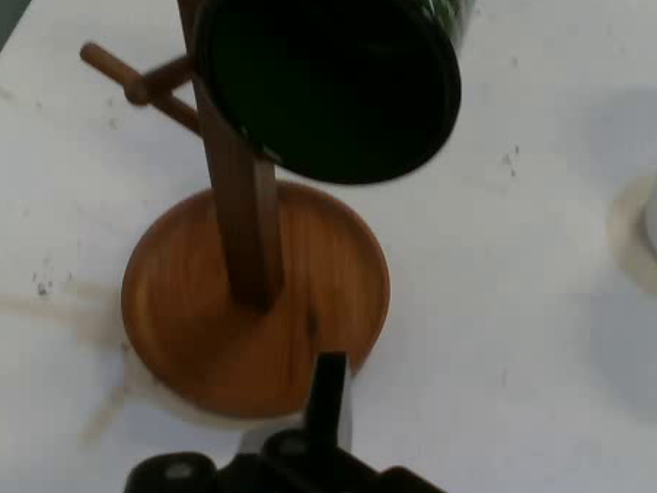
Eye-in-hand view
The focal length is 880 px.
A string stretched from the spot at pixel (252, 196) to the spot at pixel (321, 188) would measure 153 mm.
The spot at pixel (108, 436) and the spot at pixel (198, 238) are 121 mm apart.
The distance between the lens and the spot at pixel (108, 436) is 467 mm.
